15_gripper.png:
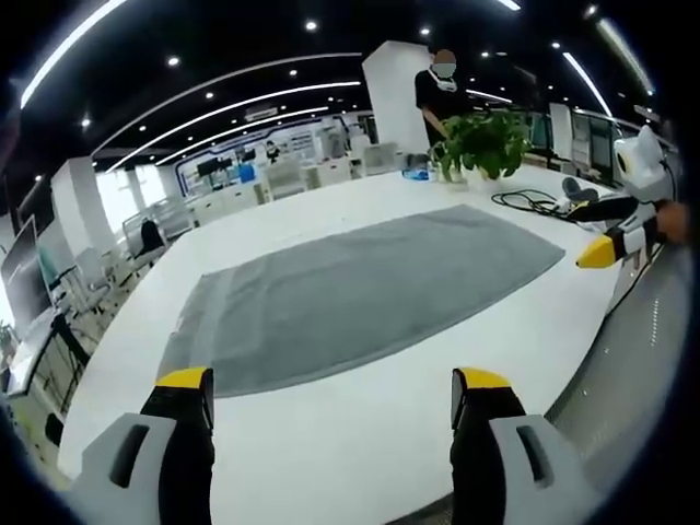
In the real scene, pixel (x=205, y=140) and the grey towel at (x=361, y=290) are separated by 731 cm, point to point.
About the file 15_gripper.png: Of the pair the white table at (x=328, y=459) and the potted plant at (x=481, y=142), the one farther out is the potted plant.
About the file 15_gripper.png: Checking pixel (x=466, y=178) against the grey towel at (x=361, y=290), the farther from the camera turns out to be pixel (x=466, y=178).
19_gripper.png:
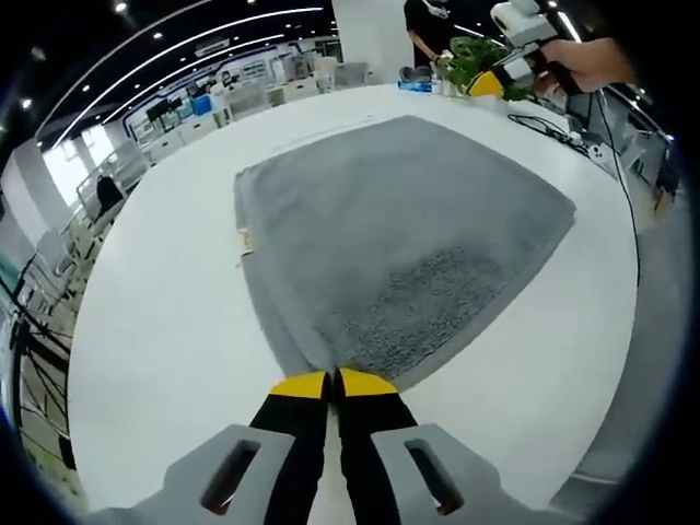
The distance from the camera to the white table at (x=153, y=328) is 16 cm.
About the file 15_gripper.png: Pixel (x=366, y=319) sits 28 cm from the camera.
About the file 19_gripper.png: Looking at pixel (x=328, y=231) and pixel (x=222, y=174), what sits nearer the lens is pixel (x=328, y=231).
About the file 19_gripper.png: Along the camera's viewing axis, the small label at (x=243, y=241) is 21 cm out.
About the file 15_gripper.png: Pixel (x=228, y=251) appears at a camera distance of 60 cm.
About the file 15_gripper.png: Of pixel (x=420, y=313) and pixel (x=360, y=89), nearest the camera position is pixel (x=420, y=313).
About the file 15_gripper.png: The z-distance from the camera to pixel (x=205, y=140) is 511 cm.
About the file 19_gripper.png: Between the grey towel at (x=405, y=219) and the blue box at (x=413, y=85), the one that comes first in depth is the grey towel.
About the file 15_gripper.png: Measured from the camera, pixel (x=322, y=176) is 287 cm away.
